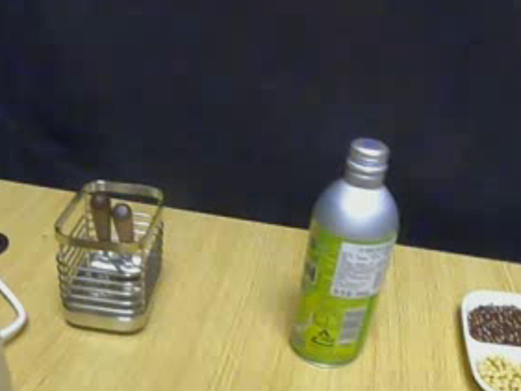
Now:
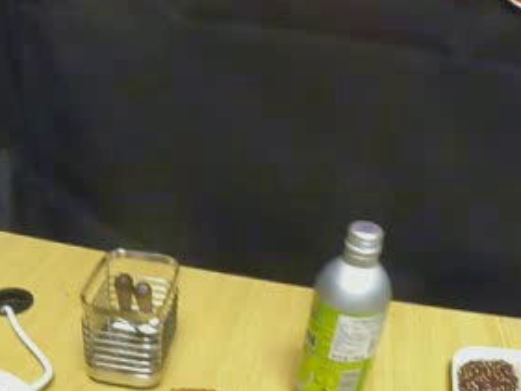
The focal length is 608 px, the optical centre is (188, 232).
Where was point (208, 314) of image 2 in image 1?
[196, 255]
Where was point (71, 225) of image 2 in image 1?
[51, 171]
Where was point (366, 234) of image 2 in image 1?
[370, 151]
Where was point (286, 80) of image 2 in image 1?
[277, 14]
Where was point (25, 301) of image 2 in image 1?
out of view
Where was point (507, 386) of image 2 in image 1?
out of view
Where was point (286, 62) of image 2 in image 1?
out of view
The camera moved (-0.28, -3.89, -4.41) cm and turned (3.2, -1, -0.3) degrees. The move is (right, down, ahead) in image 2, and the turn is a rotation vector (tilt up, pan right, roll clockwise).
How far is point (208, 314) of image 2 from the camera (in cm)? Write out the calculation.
In image 1: (196, 255)
Lens distortion: too large to triangulate
Depth ≈ 65.1 cm
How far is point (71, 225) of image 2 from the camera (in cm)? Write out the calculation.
In image 1: (51, 171)
Lens distortion: too large to triangulate
Depth ≈ 100.6 cm
